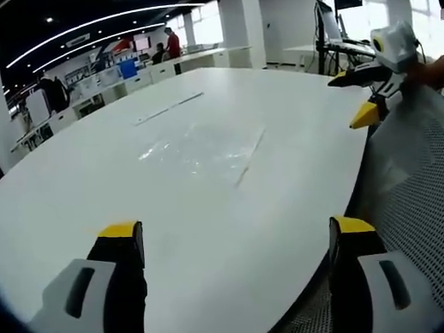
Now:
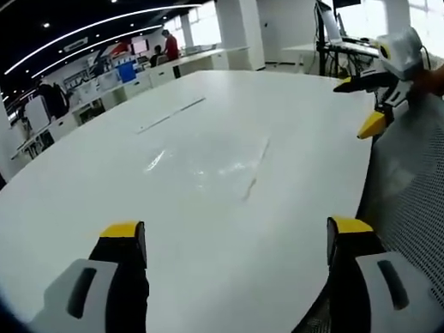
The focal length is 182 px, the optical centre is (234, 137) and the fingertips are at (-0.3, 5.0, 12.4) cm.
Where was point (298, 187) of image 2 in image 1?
[291, 177]
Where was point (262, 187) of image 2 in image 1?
[256, 176]
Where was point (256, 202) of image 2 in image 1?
[250, 190]
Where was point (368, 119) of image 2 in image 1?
[360, 110]
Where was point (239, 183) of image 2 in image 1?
[232, 171]
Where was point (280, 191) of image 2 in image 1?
[273, 180]
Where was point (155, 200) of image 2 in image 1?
[149, 188]
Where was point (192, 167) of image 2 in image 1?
[187, 157]
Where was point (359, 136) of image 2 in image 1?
[352, 126]
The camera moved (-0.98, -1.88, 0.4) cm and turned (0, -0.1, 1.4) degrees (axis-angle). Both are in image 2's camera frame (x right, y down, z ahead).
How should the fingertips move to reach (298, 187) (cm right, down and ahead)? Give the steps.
Same point in image 1: (291, 177)
Lens distortion: too large to triangulate
Depth: about 26.3 cm
Right of the camera: about 9.9 cm
Down from the camera: about 7.7 cm
Offset = (right, down, depth) - fingertips = (9.9, 7.7, 26.3) - (-0.3, 5.0, 12.4) = (10.2, 2.7, 13.9) cm
Between the fingers? no
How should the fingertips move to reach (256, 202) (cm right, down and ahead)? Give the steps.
Same point in image 1: (250, 190)
Lens distortion: too large to triangulate
Depth: about 25.5 cm
Right of the camera: about 3.2 cm
Down from the camera: about 9.5 cm
Offset = (right, down, depth) - fingertips = (3.2, 9.5, 25.5) - (-0.3, 5.0, 12.4) = (3.5, 4.5, 13.1) cm
Between the fingers? no
